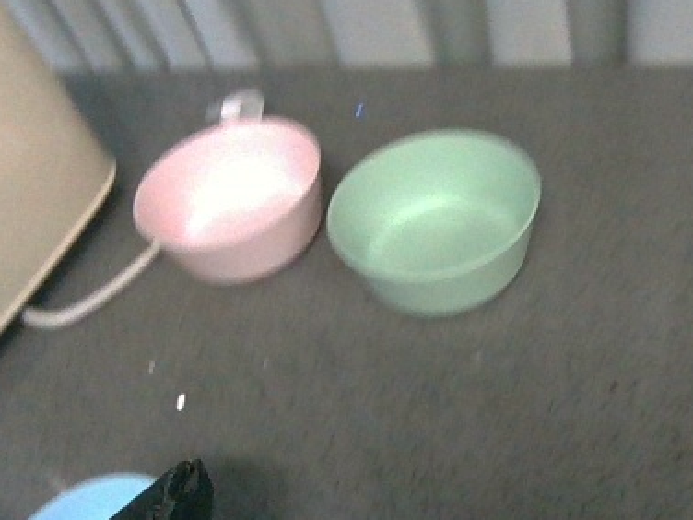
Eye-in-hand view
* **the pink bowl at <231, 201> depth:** 49.0 centimetres
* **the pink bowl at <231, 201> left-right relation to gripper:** left
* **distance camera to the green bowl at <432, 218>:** 45.4 centimetres
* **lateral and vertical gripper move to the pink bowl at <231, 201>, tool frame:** left: 14.0 centimetres; down: 11.2 centimetres
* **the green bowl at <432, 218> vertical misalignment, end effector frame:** down: 10.8 centimetres
